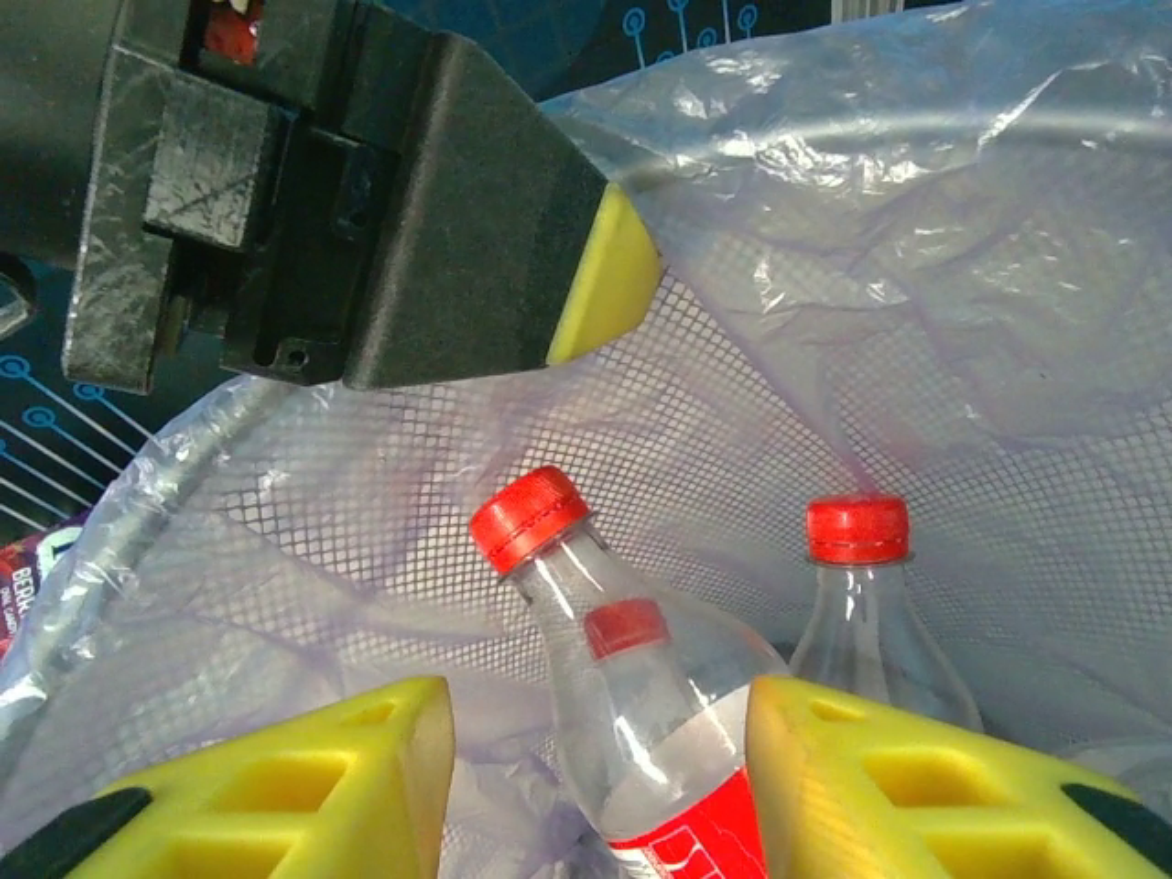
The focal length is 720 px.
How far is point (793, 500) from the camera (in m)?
0.230
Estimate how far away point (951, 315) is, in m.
0.153
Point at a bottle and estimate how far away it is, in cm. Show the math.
Position in the image: (652, 669)
Opposite edges: (556, 709), (754, 634)
Apparent size = √((754 − 556)² + (709 − 634)²) = 212 px
True size ≈ 5.4 cm
Distance = focal length × true size / apparent size = 720 × 5.4 / 212 = 18.3 cm
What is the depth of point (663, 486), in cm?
22.3
